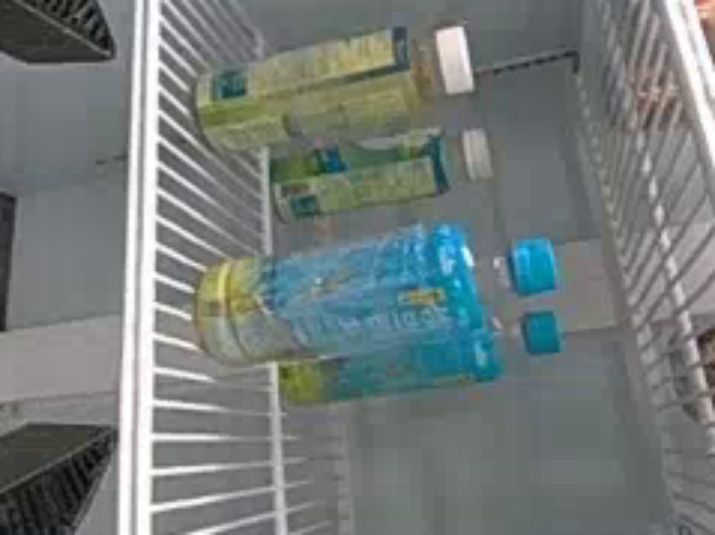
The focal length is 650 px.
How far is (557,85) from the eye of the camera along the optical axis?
0.662m

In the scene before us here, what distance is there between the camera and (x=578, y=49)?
617 millimetres

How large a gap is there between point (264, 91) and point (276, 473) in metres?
0.263

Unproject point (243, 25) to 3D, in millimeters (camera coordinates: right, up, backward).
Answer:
(-97, 206, -540)

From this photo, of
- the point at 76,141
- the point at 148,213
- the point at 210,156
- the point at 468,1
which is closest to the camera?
the point at 148,213

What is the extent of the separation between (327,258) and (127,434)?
0.463 ft

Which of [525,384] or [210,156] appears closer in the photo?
[210,156]

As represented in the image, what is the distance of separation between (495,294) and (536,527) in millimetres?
320

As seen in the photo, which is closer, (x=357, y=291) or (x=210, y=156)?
(x=357, y=291)

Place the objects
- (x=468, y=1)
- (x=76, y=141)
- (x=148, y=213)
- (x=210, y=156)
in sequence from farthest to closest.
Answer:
(x=76, y=141) → (x=468, y=1) → (x=210, y=156) → (x=148, y=213)

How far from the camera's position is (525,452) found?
608 millimetres

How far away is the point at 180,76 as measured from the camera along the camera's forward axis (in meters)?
0.432

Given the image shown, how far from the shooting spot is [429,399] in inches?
25.33

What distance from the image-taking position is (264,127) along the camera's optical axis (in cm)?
41.4

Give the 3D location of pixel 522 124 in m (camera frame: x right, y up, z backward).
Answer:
(0.170, 0.150, -0.671)

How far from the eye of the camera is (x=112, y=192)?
2.676 feet

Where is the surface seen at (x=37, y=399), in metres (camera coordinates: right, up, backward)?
(-0.376, -0.154, -0.762)

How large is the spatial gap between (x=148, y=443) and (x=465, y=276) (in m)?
0.182

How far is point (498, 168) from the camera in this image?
0.671 m

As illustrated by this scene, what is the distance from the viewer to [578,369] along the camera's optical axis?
613 millimetres

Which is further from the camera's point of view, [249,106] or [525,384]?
[525,384]

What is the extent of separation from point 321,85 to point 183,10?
0.135 metres

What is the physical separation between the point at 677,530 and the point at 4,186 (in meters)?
0.837
